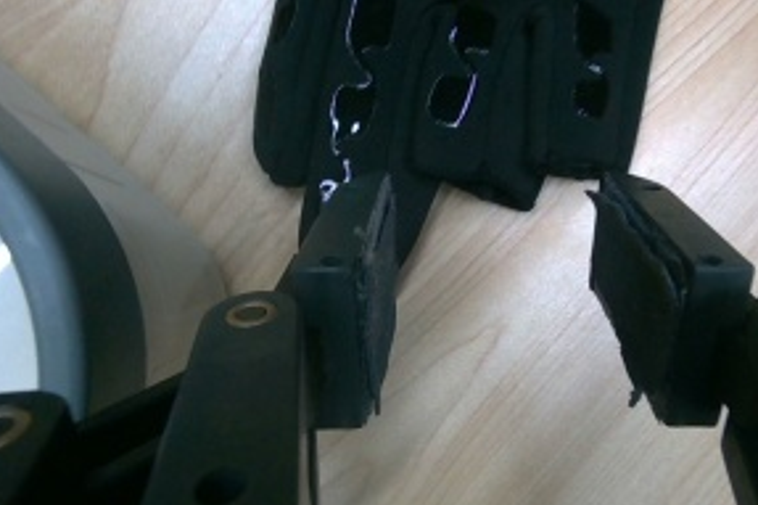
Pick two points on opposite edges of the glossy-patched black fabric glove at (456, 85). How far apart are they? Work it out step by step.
Actual size ≈ 9.8 cm
Endpoints: (260, 85), (645, 85)
Size in the image = 645 - 260 = 385 px
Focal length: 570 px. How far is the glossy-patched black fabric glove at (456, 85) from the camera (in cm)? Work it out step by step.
Depth = focal length * actual size / size in the image = 570 * 9.8 / 385 = 14.5 cm
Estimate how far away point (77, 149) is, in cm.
11.4
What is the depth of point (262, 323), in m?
0.07
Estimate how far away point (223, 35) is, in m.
0.15
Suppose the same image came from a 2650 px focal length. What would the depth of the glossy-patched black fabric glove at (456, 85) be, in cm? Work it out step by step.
Depth = focal length * actual size / size in the image = 2650 * 9.8 / 385 = 67.5 cm
